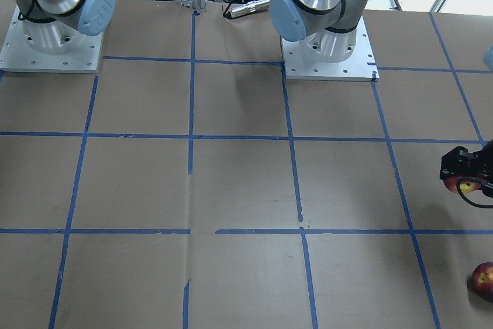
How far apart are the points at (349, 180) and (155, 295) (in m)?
0.494
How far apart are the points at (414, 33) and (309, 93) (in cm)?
41.2
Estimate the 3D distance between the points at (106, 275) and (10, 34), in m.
0.728
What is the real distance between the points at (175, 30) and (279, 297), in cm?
77.0
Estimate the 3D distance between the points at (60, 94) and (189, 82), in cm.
32.4
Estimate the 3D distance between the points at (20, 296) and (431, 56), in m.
1.179
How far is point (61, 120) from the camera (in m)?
0.981
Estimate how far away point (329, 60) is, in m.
1.089
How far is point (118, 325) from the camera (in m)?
0.754
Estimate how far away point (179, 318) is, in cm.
76.9
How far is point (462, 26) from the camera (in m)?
1.213
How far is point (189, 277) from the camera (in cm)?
80.3
